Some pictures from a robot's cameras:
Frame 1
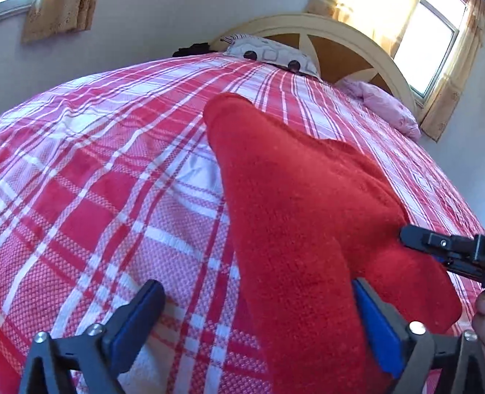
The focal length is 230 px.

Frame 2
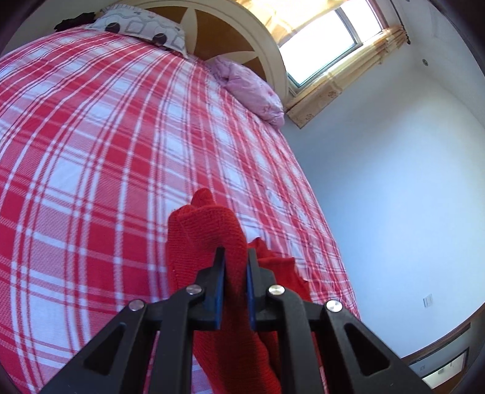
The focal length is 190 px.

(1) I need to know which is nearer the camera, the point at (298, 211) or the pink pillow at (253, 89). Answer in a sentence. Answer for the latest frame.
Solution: When the point at (298, 211) and the pink pillow at (253, 89) are compared by distance to the camera, the closer is the point at (298, 211).
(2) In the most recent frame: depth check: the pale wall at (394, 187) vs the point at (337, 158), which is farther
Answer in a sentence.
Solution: Seen from the camera, of the pale wall at (394, 187) and the point at (337, 158) the further one is the point at (337, 158).
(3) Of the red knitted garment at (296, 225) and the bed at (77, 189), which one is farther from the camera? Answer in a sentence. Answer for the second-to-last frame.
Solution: Looking at the bed at (77, 189) and the red knitted garment at (296, 225), the one further back is the bed.
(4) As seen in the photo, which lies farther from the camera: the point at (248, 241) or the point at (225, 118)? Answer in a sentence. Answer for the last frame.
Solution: Of the pair the point at (248, 241) and the point at (225, 118), the one farther out is the point at (225, 118).
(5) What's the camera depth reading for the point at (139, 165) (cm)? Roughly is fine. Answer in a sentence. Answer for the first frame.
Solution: The distance between the lens and the point at (139, 165) is 17 cm.
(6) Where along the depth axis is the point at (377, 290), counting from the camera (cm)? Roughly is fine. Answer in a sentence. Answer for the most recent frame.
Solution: The point at (377, 290) lies at roughly 113 cm from the camera.
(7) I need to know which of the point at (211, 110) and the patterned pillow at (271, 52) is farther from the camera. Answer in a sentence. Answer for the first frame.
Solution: Of the point at (211, 110) and the patterned pillow at (271, 52), the more remote from the camera is the patterned pillow at (271, 52).
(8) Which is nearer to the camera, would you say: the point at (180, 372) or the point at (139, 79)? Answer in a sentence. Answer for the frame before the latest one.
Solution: Between the point at (180, 372) and the point at (139, 79), the lens is nearest to the point at (180, 372).
